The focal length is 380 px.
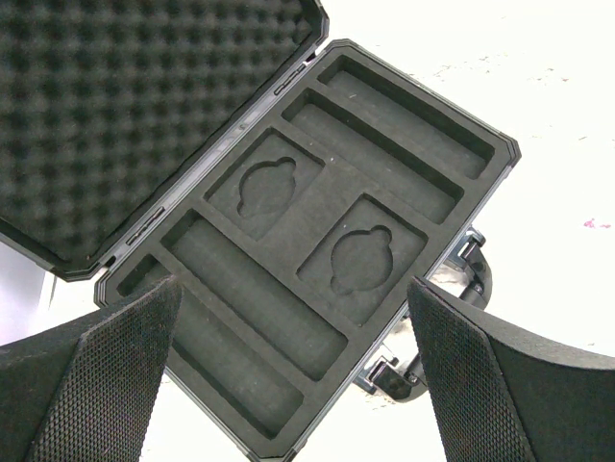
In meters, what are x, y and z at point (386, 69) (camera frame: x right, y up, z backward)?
(0.072, 0.157, -0.356)

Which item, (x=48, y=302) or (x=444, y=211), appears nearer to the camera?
(x=444, y=211)

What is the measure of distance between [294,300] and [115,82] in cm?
22.4

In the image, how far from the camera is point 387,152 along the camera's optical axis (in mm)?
344

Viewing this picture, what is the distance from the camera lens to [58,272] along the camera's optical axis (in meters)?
0.290

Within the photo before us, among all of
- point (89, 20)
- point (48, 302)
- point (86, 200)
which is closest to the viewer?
point (89, 20)

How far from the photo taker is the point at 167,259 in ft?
1.004

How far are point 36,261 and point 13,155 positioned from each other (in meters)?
0.079

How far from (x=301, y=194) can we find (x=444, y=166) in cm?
12.5

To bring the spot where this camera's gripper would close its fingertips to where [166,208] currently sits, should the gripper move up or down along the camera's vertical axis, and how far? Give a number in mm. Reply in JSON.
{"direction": "up", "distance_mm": 42}

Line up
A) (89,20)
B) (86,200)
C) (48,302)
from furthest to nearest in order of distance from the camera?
(48,302)
(86,200)
(89,20)

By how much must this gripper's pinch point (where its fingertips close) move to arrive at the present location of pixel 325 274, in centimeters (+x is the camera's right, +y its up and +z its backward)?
(1.8, -1.3, -15.7)

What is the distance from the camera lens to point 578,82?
1.305 ft

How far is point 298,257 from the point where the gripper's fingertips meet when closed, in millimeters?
152

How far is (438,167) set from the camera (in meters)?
0.320

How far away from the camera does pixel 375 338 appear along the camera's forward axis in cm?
28.1

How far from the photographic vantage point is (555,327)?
0.326 meters

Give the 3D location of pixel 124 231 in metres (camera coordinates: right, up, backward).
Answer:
(-0.159, 0.004, -0.319)

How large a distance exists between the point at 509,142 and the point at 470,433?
29.4cm

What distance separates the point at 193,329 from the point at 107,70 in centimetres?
21.5

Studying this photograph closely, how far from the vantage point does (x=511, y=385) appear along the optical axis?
0.075m

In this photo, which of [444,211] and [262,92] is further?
[262,92]

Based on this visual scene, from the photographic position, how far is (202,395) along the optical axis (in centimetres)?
27.5

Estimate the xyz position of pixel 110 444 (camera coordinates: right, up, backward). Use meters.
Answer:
(-0.052, -0.055, -0.098)

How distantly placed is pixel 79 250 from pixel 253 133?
177 mm

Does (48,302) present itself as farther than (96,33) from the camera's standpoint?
Yes

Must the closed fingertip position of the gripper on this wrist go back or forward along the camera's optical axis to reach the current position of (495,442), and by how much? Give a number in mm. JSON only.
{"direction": "back", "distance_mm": 68}
